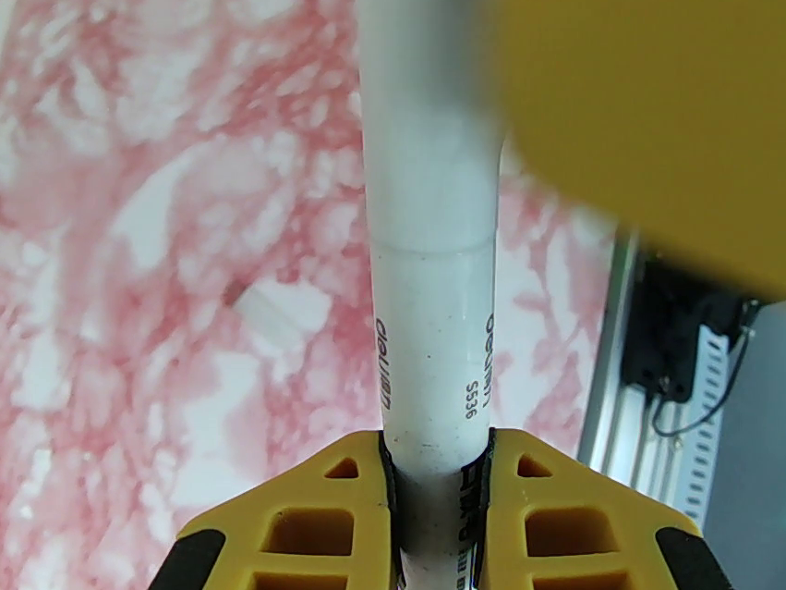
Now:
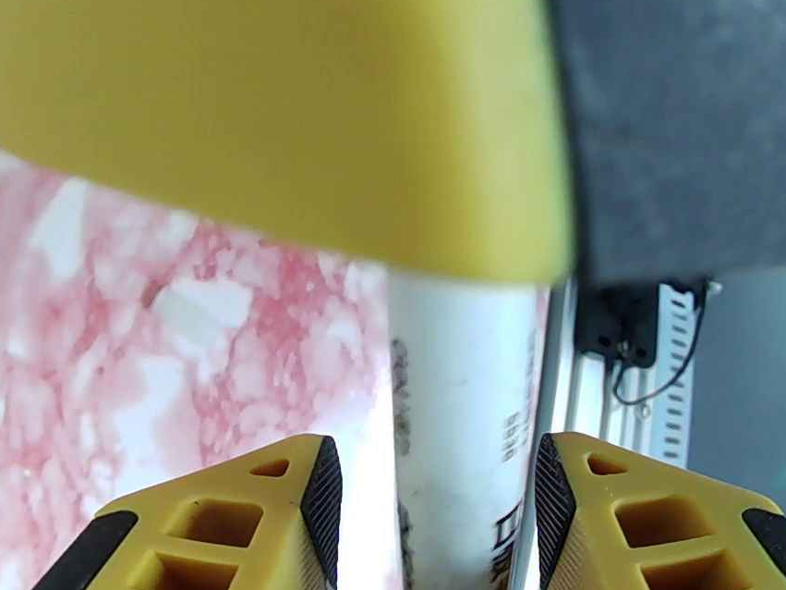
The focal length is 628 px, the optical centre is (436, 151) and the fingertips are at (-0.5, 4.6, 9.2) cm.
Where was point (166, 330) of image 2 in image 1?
[245, 328]
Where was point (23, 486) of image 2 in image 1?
[81, 470]
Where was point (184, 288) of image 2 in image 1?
[266, 289]
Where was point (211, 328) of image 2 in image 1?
[290, 330]
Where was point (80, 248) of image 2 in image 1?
[165, 240]
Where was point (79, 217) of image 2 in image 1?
[166, 210]
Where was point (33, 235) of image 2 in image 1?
[117, 222]
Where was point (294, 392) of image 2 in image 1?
[363, 399]
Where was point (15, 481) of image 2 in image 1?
[73, 464]
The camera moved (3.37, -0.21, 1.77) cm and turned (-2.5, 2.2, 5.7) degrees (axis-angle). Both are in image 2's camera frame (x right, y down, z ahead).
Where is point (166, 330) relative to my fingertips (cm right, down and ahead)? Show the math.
Same point in image 1: (245, 328)
Lens distortion: too large to triangulate
Depth by eye ≈ 27.2 cm
Right of the camera ≈ -13.1 cm
Down from the camera ≈ 8.6 cm
Offset = (right, down, depth) - fingertips = (-13.1, 8.6, 27.2) - (-0.5, 4.6, 9.2) = (-12.6, 4.0, 18.0) cm
Would closing now pinch that exact spot? no
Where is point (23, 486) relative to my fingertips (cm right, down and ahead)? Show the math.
Same point in image 1: (81, 470)
Lens distortion: too large to triangulate
Depth by eye ≈ 20.1 cm
Right of the camera ≈ -18.9 cm
Down from the camera ≈ 15.3 cm
Offset = (right, down, depth) - fingertips = (-18.9, 15.3, 20.1) - (-0.5, 4.6, 9.2) = (-18.4, 10.7, 10.9) cm
Would closing now pinch that exact spot? no
